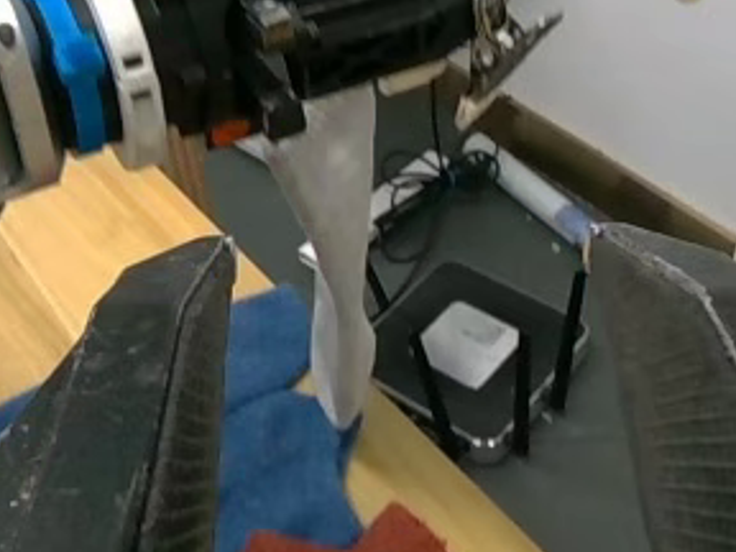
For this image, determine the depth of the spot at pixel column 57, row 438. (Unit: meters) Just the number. 0.069
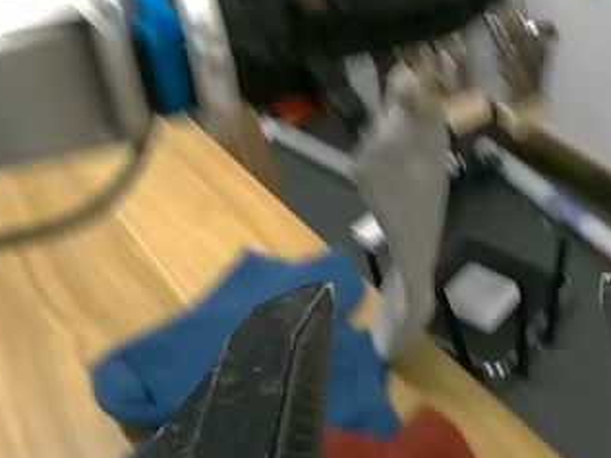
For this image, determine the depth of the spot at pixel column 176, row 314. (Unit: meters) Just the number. 0.503
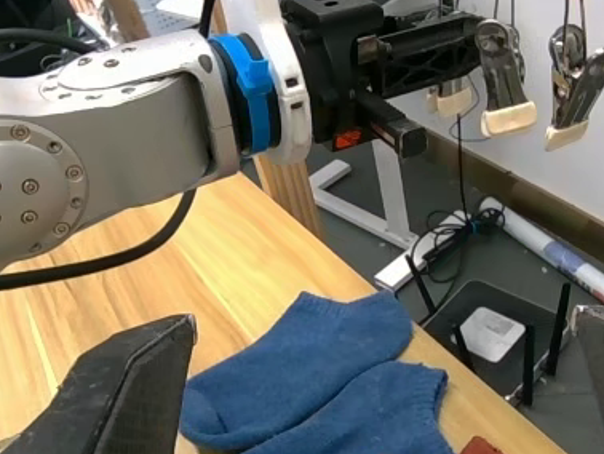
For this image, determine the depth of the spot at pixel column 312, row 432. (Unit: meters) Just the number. 0.379
